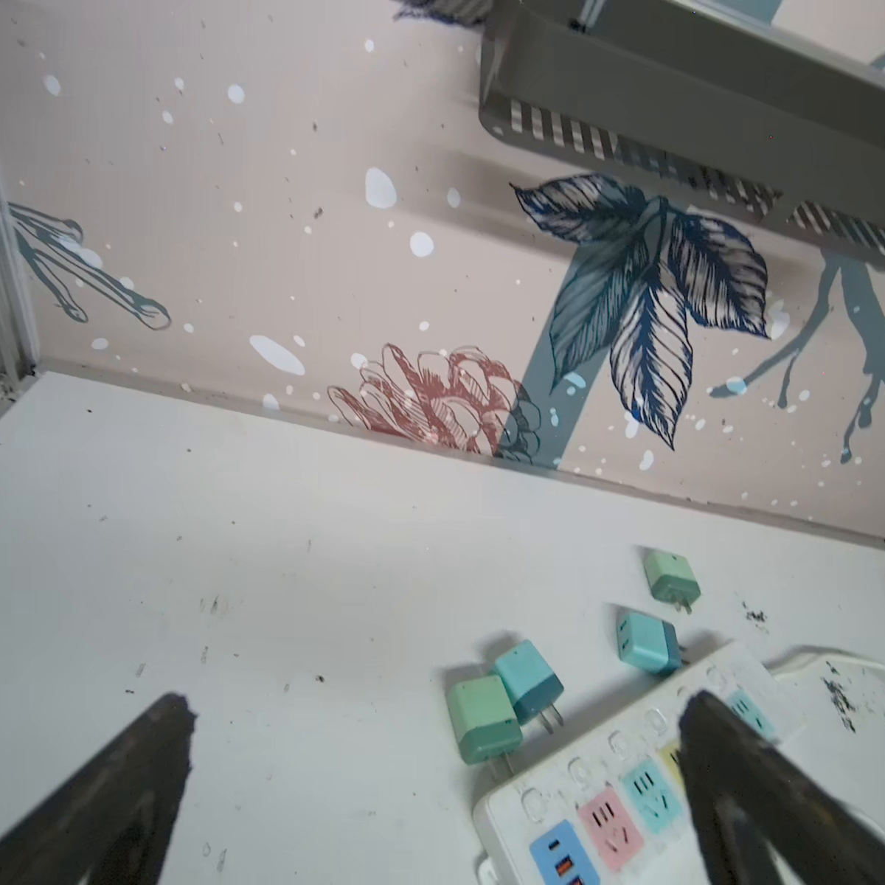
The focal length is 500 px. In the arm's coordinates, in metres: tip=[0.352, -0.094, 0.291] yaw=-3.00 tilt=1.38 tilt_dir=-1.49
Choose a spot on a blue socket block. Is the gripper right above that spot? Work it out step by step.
Blue socket block: pixel (532, 684)
Where the gripper would land: below the picture
Gap right in the picture ≈ 0.153 m
Gap up in the picture ≈ 0.145 m
Picture right, in the arm's axes = (cos(yaw), sin(yaw)) = (cos(-3.00), sin(-3.00)) = (-0.990, -0.141)
Picture up, in the arm's axes = (-sin(yaw), cos(yaw)) = (0.141, -0.990)
Move = gap right × picture right + gap up × picture up = 0.153 × (-0.990, -0.141) + 0.145 × (0.141, -0.990) = (-0.131, -0.165) m
Goal = tip + move = (0.352, -0.094) + (-0.131, -0.165) = (0.221, -0.259) m
Length of the move = √((-0.131)² + (-0.165)²) = 0.211 m
Lined up (within 0.02 m)? 0.211 ≥ 0.02, so no
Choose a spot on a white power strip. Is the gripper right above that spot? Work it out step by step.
White power strip: pixel (585, 818)
Where the gripper would land: below the picture
Gap right in the picture ≈ 0.175 m
Gap up in the picture ≈ 0.065 m
Picture right, in the arm's axes = (cos(yaw), sin(yaw)) = (cos(-3.00), sin(-3.00)) = (-0.990, -0.141)
Picture up, in the arm's axes = (-sin(yaw), cos(yaw)) = (0.141, -0.990)
Move = gap right × picture right + gap up × picture up = 0.175 × (-0.990, -0.141) + 0.065 × (0.141, -0.990) = (-0.164, -0.089) m
Goal = tip + move = (0.352, -0.094) + (-0.164, -0.089) = (0.188, -0.183) m
Length of the move = √((-0.164)² + (-0.089)²) = 0.187 m
Lined up (within 0.02 m)? 0.187 ≥ 0.02, so no
